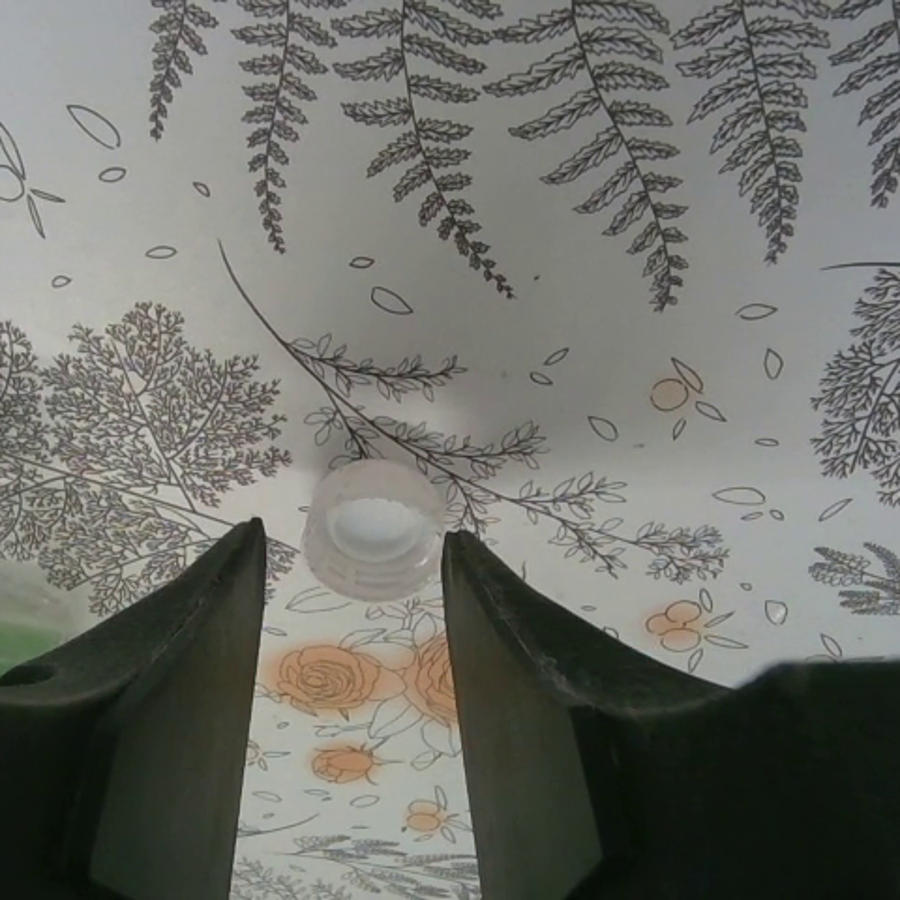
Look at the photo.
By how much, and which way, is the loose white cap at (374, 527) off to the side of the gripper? right by 0.004 meters
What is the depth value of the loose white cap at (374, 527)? approximately 0.152 meters
